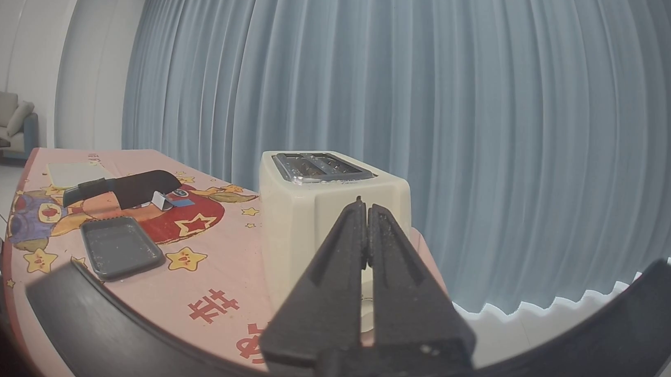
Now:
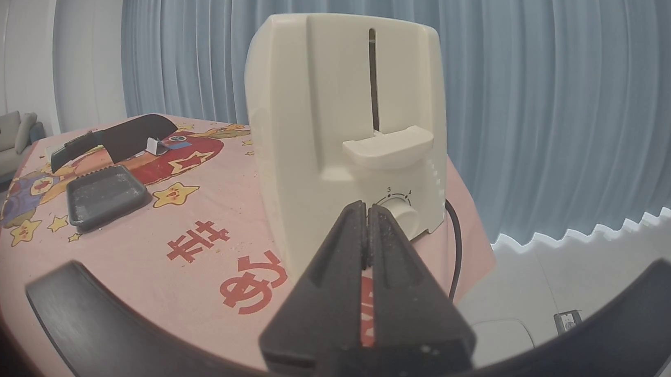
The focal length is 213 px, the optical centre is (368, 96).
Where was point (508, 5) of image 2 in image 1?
[500, 86]
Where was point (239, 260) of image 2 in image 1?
[249, 326]
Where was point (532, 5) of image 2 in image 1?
[522, 86]
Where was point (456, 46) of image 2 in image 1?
[448, 124]
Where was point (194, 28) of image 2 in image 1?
[203, 69]
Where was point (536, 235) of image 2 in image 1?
[523, 304]
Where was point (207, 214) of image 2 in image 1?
[218, 283]
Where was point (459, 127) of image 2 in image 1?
[447, 201]
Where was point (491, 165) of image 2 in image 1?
[478, 238]
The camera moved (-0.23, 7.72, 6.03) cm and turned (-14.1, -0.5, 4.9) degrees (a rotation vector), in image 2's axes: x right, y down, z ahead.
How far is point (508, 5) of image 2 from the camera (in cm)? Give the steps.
Match in image 1: (500, 86)
Lens distortion: too large to triangulate
Depth ≈ 71.4 cm
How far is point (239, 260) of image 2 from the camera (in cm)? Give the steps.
Match in image 1: (249, 326)
Lens distortion: too large to triangulate
Depth ≈ 11.8 cm
